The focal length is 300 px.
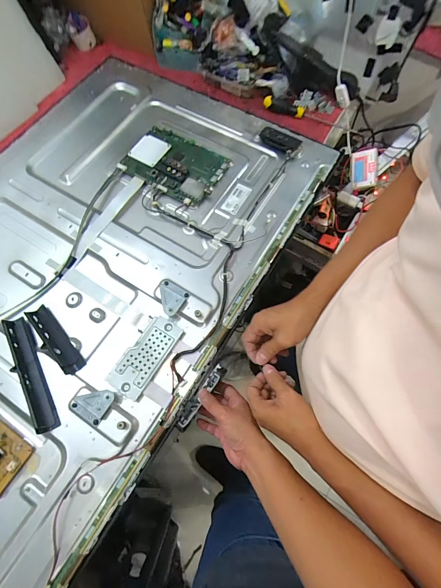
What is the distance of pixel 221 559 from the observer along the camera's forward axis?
0.45 metres

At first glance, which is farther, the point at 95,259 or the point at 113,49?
the point at 113,49

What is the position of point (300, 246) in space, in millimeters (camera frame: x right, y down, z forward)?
(214, -125, 792)

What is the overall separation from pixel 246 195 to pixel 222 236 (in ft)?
0.39

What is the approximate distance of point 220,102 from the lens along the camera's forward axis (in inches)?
29.67

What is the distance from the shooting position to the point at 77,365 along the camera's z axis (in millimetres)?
527

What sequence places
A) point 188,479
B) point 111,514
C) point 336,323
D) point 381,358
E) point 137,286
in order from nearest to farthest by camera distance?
point 381,358 < point 336,323 < point 111,514 < point 137,286 < point 188,479

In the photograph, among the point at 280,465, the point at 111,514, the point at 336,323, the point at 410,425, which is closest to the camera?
the point at 410,425

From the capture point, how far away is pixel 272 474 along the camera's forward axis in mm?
370

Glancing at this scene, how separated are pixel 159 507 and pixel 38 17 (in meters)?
1.47

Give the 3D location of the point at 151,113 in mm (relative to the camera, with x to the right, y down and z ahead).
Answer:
(-169, -444, 732)

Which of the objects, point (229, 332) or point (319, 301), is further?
point (229, 332)

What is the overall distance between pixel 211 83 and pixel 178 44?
0.430 ft

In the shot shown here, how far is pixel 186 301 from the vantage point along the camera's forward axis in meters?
0.56

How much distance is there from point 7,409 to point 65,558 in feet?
0.80

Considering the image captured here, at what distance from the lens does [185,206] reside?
25.13 inches

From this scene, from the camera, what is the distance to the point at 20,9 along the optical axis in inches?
27.30

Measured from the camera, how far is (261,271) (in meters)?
0.59

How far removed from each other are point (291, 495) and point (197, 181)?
0.58 m

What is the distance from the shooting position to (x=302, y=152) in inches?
26.86

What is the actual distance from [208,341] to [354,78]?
2.313ft

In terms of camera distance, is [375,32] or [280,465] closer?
[280,465]

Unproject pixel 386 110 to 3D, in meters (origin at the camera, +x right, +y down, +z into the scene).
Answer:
(0.473, -0.523, 0.846)
